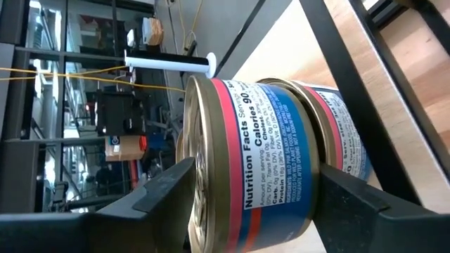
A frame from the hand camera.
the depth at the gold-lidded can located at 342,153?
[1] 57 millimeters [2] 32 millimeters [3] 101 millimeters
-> [3] 101 millimeters
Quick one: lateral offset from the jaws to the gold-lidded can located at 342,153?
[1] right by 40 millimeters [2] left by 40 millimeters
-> [1] right by 40 millimeters
